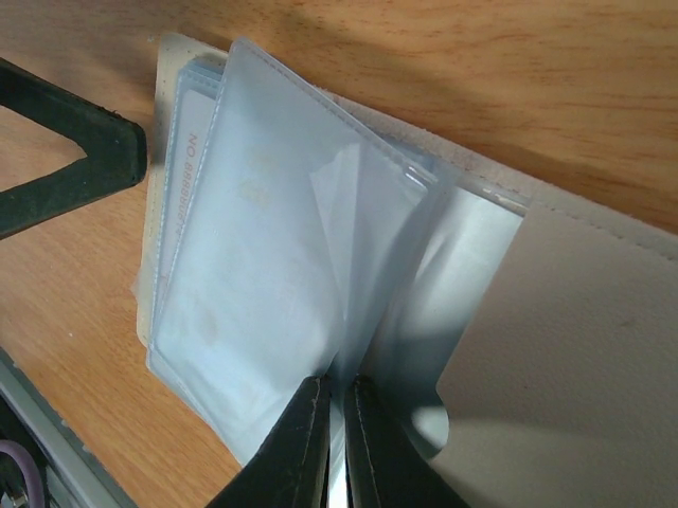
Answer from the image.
Seen from the camera, the surface at (363, 298) lies at a depth of 8.5 centimeters.
In the real scene, the surface at (525, 266) and the surface at (573, 113) are separated by 2.4 centimeters, point to point.
The surface at (451, 163) lies at roughly 7.3 centimeters from the camera.
Along the camera's viewing axis, the surface at (369, 451) is 6.2 centimeters out.
By my estimate, the surface at (551, 305) is 6.4 centimeters from the camera.
The range from the camera to the surface at (573, 113) is 6.3 centimeters.
From the lens, the surface at (525, 266) is about 6.6 centimeters away.
By my estimate, the surface at (469, 175) is 7.1 centimeters from the camera.
